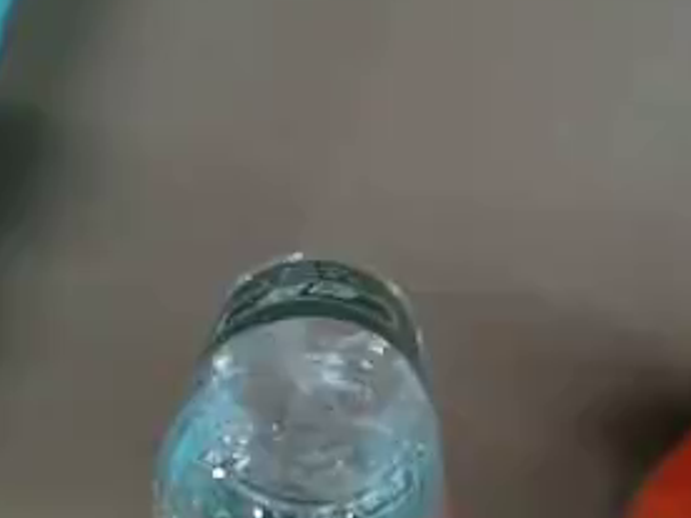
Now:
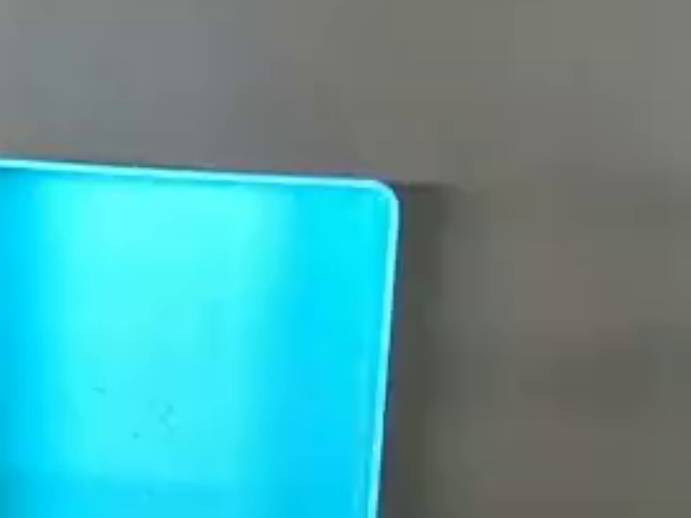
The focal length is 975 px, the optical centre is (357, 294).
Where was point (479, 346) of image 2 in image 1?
[106, 107]
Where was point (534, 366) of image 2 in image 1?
[162, 152]
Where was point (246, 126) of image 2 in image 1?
out of view
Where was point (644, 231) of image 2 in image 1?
[331, 41]
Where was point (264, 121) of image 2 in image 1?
out of view
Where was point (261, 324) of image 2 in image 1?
out of view
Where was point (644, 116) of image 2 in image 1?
out of view
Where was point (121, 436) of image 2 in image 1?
out of view
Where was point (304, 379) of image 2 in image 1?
out of view
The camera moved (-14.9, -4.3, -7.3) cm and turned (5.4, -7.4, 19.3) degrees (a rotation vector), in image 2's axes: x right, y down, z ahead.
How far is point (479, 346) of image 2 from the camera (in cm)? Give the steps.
In image 1: (106, 107)
Lens distortion: small
Without the rotation = (106, 107) rotated by (-5.4, 7.4, -19.3) degrees = (206, 272)
Shift in x = 206 − 479 = -273 px
Pixels from centre = 206 − 357 = -151 px
Depth = (focal length × move right − pixels from centre × move ahead) ÷ shift = (975 × (-14.9) − (-151) × (-7.3)) ÷ (-273) = (-14527.5 − 1102.3) ÷ (-273) = -15629.8 ÷ (-273) = 57.3 cm
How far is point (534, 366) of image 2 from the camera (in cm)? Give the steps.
In image 1: (162, 152)
Lens distortion: small
Without the rotation = (162, 152) rotated by (-5.4, 7.4, -19.3) degrees = (269, 295)
Shift in x = 269 − 534 = -265 px
Pixels from centre = 269 − 357 = -88 px
Depth = (focal length × move right − pixels from centre × move ahead) ÷ shift = (975 × (-14.9) − (-88) × (-7.3)) ÷ (-265) = (-14527.5 − 642.4) ÷ (-265) = -15169.9 ÷ (-265) = 57.2 cm
